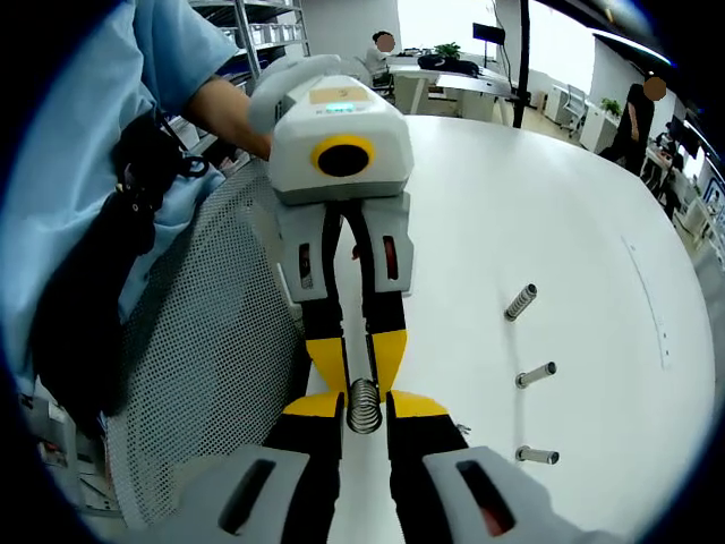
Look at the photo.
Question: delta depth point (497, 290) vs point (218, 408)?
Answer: roughly 89 mm

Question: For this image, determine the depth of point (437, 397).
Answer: roughly 202 mm

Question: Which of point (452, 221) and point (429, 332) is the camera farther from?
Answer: point (452, 221)

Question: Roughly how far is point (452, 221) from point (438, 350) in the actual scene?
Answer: roughly 189 mm

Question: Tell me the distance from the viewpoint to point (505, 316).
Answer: roughly 235 mm

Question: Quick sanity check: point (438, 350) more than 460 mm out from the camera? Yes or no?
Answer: no

